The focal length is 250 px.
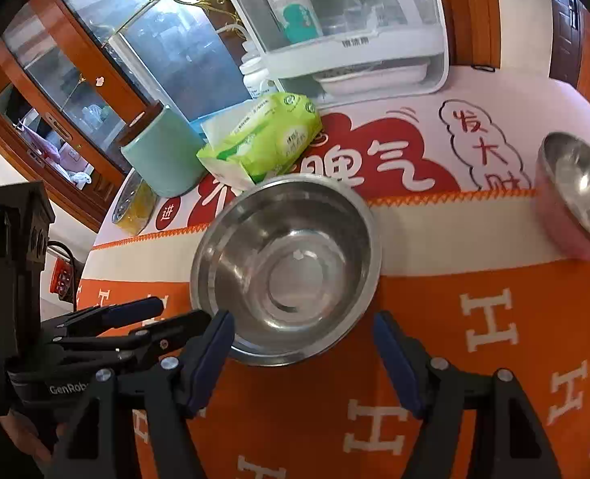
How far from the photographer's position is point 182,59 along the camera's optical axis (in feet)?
1.231

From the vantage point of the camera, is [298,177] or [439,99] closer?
[298,177]

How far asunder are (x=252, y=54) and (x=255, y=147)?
0.772 ft

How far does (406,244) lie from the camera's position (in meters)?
0.191

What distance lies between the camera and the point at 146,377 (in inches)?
2.68

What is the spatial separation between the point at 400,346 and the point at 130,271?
0.381 metres

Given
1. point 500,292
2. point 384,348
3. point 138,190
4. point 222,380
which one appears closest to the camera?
point 384,348

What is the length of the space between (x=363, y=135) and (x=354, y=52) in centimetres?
11.1

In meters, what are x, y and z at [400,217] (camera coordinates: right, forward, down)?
(0.094, 0.206, -0.021)

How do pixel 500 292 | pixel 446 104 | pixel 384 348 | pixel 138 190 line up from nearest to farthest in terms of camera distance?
pixel 384 348 → pixel 500 292 → pixel 446 104 → pixel 138 190

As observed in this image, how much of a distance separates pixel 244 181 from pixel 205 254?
0.329 ft

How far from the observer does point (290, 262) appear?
0.224m

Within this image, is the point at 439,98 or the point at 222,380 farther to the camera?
the point at 439,98

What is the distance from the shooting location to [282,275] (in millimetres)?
221

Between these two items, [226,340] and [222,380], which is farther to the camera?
[222,380]

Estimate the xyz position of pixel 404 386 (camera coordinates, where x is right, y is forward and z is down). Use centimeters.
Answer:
(4.0, 7.2, 5.3)

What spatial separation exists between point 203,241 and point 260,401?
0.478ft

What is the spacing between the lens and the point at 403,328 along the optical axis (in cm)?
16.1

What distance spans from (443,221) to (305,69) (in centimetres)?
24.6

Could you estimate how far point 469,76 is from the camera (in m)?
0.274

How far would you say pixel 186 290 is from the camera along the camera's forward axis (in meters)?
0.258

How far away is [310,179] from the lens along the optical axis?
19.7 centimetres

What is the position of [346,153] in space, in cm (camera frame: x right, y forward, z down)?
(5.9, 27.1, -10.1)
